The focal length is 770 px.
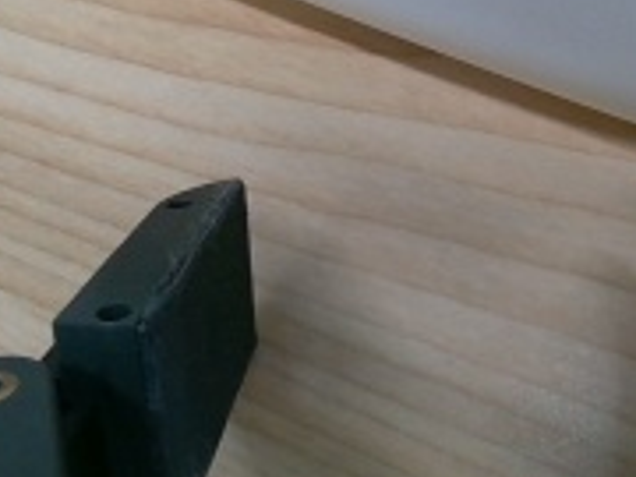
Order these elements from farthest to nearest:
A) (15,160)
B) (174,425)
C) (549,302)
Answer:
1. (15,160)
2. (549,302)
3. (174,425)

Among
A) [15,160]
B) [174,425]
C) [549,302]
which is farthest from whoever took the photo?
[15,160]

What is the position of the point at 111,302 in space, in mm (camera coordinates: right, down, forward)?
(-17, 5, 66)

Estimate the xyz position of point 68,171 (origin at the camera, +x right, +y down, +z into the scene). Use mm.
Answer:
(-38, -11, 124)

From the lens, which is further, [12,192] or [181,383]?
[12,192]

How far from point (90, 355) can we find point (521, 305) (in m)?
0.062

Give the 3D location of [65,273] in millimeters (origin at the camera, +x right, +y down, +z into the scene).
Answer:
(-36, 5, 116)

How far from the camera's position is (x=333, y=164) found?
119mm

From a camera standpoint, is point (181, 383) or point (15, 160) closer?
point (181, 383)

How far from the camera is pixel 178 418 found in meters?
0.069

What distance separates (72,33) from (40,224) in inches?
1.47

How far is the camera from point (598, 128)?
0.384ft

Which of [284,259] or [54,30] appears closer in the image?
[284,259]

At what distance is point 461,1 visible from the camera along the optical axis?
0.102m

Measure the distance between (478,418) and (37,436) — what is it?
2.35 inches

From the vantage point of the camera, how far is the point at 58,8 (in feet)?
0.459

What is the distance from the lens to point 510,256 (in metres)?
0.109

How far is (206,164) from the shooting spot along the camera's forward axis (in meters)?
0.122

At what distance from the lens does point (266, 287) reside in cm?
11.1

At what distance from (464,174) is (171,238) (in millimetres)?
54

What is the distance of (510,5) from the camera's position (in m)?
0.097

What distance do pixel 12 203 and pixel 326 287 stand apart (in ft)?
0.165
